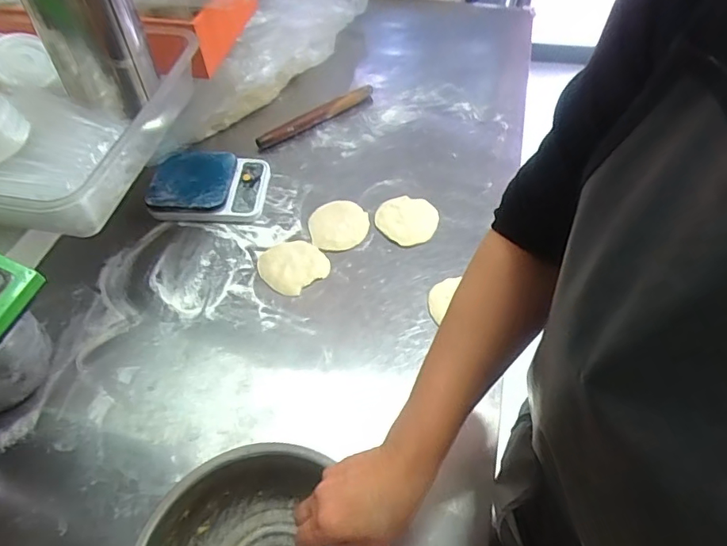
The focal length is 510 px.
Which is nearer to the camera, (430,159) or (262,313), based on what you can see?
(262,313)

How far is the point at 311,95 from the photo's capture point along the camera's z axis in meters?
1.065

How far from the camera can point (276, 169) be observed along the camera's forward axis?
87.5cm

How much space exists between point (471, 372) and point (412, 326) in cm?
27.8

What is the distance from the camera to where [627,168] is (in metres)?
0.247

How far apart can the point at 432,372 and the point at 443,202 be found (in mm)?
453

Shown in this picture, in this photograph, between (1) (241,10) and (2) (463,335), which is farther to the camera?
(1) (241,10)

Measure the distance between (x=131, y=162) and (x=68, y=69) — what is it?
0.108 metres

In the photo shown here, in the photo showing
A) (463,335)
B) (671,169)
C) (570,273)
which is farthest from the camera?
(463,335)

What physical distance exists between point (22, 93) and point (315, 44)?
567 millimetres

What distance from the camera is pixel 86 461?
601 millimetres

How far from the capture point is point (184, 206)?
794 millimetres

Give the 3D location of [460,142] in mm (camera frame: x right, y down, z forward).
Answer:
(173, -234, 914)

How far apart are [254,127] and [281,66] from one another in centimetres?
13.4

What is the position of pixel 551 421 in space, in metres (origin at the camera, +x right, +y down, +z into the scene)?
(0.109, 0.086, 0.293)

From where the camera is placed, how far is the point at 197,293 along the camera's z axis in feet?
2.417

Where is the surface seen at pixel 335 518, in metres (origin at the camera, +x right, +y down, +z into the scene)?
(-0.022, 0.199, 0.411)

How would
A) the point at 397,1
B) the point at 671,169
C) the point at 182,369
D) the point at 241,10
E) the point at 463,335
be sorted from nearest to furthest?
the point at 671,169 < the point at 463,335 < the point at 241,10 < the point at 182,369 < the point at 397,1

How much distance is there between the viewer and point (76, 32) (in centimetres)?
48.4

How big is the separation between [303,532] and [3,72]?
1.917 feet

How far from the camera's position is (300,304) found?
722 millimetres

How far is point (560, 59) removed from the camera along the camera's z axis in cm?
157.4

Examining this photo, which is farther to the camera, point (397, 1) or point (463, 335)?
point (397, 1)
